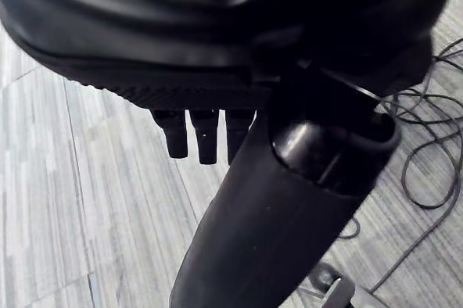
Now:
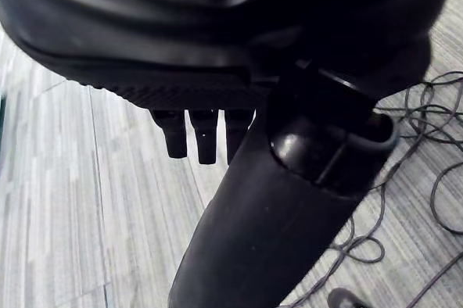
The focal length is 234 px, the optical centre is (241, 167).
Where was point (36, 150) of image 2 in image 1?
[8, 142]
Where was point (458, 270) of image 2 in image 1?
[428, 242]
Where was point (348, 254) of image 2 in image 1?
hidden
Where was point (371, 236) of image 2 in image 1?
hidden
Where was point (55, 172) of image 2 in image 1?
[30, 164]
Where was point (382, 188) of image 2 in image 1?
hidden
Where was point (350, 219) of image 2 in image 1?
hidden
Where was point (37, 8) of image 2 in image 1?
on the gripper
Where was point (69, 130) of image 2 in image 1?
[43, 120]
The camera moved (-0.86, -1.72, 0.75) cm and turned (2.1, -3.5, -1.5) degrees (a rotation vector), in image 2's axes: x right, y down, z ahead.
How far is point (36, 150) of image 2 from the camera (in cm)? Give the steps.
Match in image 1: (8, 142)
Lens distortion: small
With the camera's turn undone = (8, 142) rotated by (-2.1, 3.5, 1.5) degrees = (36, 146)
Parallax in y = 146 - 150 = -4 px, too small to triangulate
Estimated depth ≈ 97.9 cm
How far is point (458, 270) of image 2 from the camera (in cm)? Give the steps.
Match in image 1: (428, 242)
Lens distortion: small
With the camera's turn undone = (428, 242) rotated by (-2.1, 3.5, 1.5) degrees = (453, 261)
Parallax in y = 261 - 270 = -9 px, too small to triangulate
Estimated depth ≈ 44.8 cm
